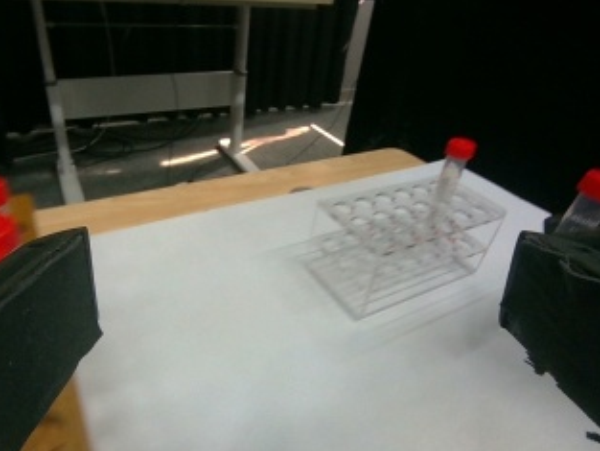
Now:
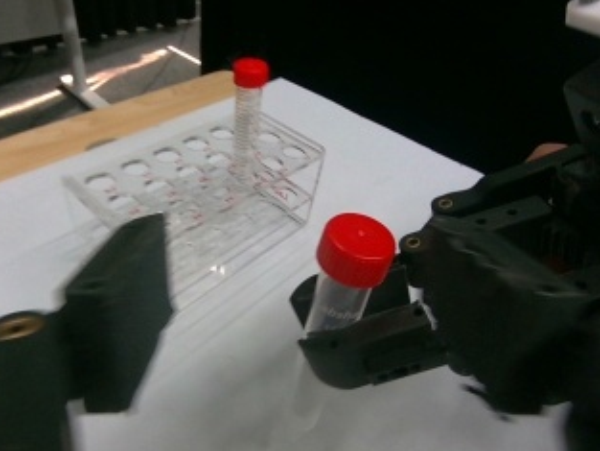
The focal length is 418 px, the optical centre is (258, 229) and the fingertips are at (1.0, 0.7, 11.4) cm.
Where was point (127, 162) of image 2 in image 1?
[358, 197]
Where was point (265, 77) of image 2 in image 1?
[470, 153]
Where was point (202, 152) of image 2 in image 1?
[409, 200]
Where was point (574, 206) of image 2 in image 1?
out of view
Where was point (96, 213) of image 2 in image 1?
[344, 226]
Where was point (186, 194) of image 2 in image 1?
[404, 225]
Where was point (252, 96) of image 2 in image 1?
[457, 165]
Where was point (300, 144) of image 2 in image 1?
[483, 206]
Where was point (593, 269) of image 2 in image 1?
out of view
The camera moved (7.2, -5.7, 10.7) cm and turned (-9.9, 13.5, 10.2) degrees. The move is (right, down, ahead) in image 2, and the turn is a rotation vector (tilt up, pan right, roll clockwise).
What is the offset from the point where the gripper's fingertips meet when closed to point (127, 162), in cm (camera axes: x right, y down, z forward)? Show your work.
Same point in image 1: (358, 197)
Lens distortion: small
With the camera's turn undone = (358, 197) rotated by (9.9, -13.5, -10.2) degrees = (246, 116)
Parallax in x = 246 - 127 = 119 px
Pixels from centre = 246 - 258 = -12 px
Depth = (focal length * move right - pixels from centre * move ahead) / parallax = (418 * 7.2 - (-12) * 10.7) / 119 = (3009.6 - (-128.4)) / 119 = 3138 / 119 = 26.4 cm
Right of the camera = (x - centre x) * depth / focal length = (127 - 258) * 26.4 / 418 = -8.3 cm
Down from the camera = (y - centre y) * depth / focal length = (162 - 229) * 26.4 / 418 = -4.2 cm
From the fingertips = (right, down, depth) - fingertips = (-8.3, -4.2, 26.4) - (1.0, 0.7, 11.4) = (-9.3, -4.9, 15.0) cm
Between the fingers? no
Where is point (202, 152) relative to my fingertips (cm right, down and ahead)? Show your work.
Same point in image 1: (409, 200)
Lens distortion: small
With the camera's turn undone = (409, 200) rotated by (9.9, -13.5, -10.2) degrees = (294, 112)
Parallax in x = 294 - 202 = 92 px
Pixels from centre = 294 - 258 = 36 px
Depth = (focal length * move right - pixels from centre * move ahead) / parallax = (418 * 7.2 - 36 * 10.7) / 92 = (3009.6 - 385.2) / 92 = 2624.4 / 92 = 28.5 cm
Right of the camera = (x - centre x) * depth / focal length = (202 - 258) * 28.5 / 418 = -3.8 cm
Down from the camera = (y - centre y) * depth / focal length = (152 - 229) * 28.5 / 418 = -5.2 cm
From the fingertips = (right, down, depth) - fingertips = (-3.8, -5.2, 28.5) - (1.0, 0.7, 11.4) = (-4.8, -5.9, 17.1) cm
Between the fingers? no
